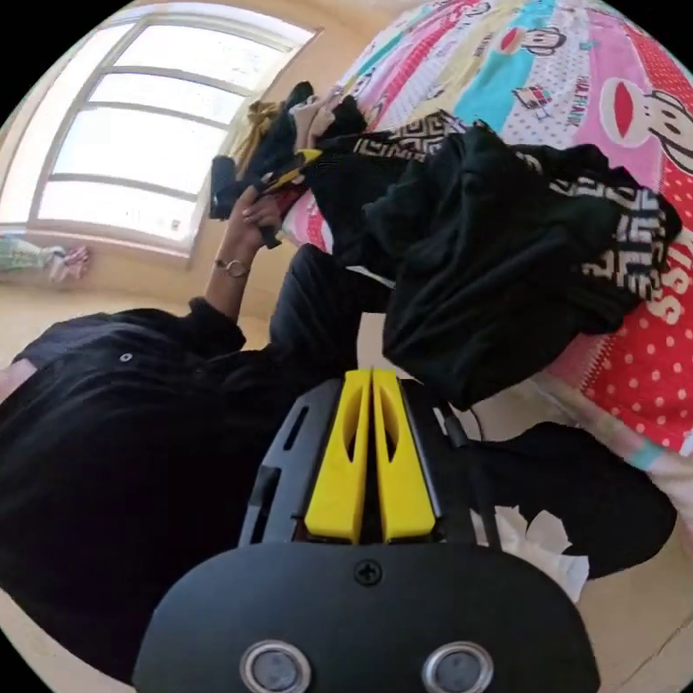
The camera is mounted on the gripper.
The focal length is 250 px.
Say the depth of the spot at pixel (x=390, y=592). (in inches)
I'd say 1.3 inches.
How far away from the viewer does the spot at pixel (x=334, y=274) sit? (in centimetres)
It's about 68.7 centimetres away.
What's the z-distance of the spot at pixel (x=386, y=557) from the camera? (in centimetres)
The camera is 4.0 centimetres from the spot at pixel (x=386, y=557).
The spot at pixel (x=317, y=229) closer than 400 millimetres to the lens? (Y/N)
N
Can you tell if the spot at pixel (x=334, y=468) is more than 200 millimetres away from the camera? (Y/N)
N
